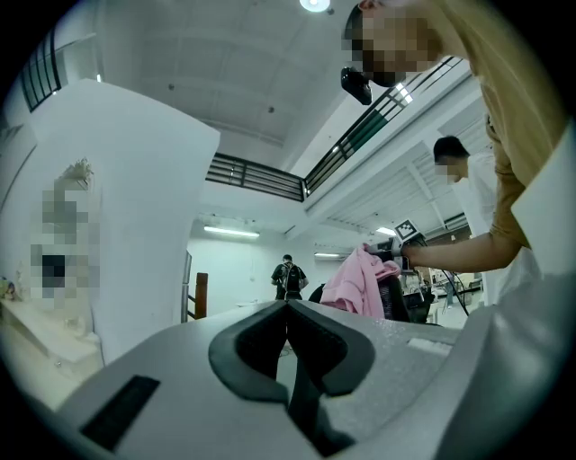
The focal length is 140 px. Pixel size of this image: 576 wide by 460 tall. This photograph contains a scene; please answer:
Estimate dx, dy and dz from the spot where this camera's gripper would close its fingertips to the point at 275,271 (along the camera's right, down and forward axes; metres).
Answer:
(-0.239, 0.704, 2.302)

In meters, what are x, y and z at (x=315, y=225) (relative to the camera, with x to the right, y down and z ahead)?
(0.653, -0.130, 3.255)

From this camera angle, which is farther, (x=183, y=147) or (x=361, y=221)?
(x=361, y=221)

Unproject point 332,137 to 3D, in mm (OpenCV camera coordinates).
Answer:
(1608, -3395, 4283)

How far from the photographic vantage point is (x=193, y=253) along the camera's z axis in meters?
2.720

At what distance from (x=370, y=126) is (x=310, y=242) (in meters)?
3.720

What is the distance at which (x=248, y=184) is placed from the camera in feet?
9.119

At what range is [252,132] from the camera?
4.330m

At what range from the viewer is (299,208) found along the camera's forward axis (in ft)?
10.119

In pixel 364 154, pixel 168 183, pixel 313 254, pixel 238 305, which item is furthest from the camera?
pixel 313 254

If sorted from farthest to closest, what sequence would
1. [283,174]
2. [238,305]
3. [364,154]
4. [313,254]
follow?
[313,254] > [283,174] > [238,305] > [364,154]

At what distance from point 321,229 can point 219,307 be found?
3.393 metres

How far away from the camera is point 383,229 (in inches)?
130.44

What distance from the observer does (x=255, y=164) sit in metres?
3.064

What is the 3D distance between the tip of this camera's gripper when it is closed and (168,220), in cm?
65.8

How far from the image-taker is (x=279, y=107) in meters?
3.504

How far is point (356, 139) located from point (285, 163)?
3.253m

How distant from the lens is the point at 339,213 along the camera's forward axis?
321.0 cm

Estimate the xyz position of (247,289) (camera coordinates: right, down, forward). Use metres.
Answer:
(-0.980, 1.440, 3.062)

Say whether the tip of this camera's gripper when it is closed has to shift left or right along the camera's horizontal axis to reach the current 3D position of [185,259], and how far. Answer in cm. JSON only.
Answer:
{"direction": "left", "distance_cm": 50.0}

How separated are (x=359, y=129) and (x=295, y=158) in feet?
8.771

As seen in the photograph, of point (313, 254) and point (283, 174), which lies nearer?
point (283, 174)

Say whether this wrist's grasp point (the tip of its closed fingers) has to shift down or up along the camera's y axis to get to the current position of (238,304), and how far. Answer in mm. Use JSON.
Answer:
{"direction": "down", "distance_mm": 1615}

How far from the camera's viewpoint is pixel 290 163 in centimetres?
472.7

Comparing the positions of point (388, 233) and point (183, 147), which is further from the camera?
point (388, 233)

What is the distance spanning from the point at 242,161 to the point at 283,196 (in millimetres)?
1309

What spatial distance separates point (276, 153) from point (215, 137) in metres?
5.070
